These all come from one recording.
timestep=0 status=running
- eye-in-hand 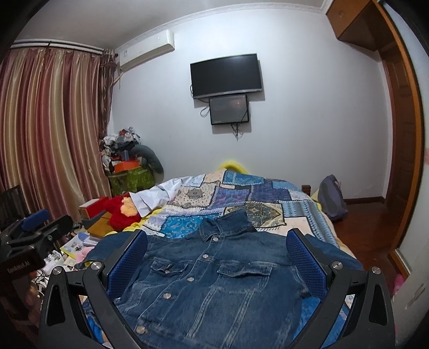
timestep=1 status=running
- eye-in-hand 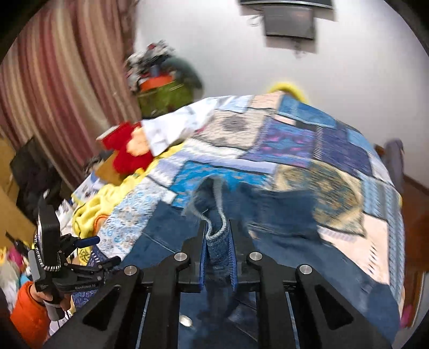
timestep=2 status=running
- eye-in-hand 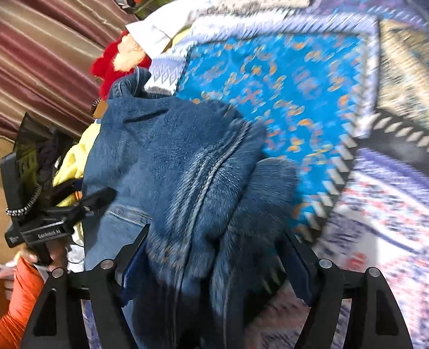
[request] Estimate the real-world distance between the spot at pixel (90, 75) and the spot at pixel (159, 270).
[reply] 64.3 in
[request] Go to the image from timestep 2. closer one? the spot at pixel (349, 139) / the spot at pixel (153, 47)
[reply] the spot at pixel (349, 139)
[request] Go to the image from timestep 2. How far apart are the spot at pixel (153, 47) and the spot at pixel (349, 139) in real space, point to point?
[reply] 18.4 in
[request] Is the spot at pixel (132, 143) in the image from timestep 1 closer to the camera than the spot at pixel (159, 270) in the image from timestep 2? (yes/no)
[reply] no
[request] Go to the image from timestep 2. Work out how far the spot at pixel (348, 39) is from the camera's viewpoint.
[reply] 4.2 in
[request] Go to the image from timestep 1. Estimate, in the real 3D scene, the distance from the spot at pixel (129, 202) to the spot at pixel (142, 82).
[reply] 56.5 in
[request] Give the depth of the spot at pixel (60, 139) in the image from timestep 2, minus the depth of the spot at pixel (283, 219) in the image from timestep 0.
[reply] 13.5 in
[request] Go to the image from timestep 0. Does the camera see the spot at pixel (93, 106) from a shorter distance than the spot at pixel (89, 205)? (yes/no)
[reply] no
